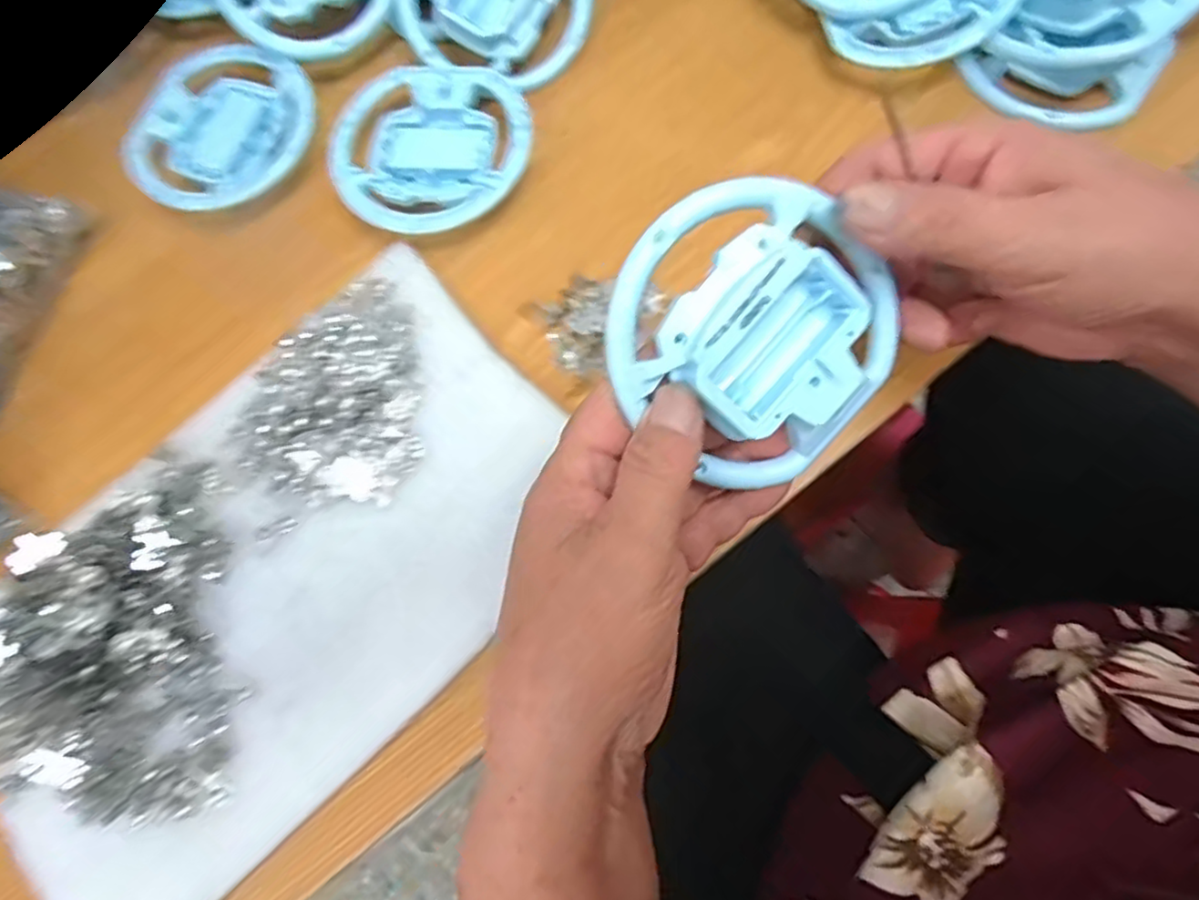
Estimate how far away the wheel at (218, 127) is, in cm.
37.1
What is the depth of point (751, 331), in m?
0.209
